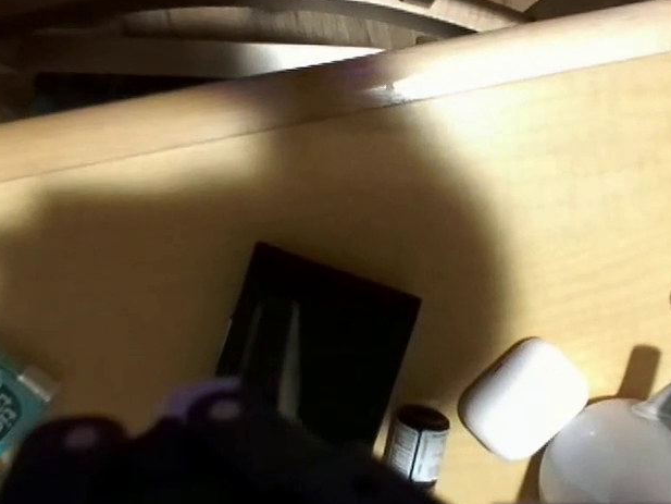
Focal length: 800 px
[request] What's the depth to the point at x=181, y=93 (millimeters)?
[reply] Around 377 mm
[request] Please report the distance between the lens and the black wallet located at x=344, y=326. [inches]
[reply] Around 15 in
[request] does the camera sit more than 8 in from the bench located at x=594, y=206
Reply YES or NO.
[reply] YES
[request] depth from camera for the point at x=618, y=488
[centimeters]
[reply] Around 35 cm
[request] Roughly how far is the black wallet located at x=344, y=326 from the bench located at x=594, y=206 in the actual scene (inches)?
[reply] Around 6 in
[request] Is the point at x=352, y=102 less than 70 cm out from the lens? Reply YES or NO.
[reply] YES
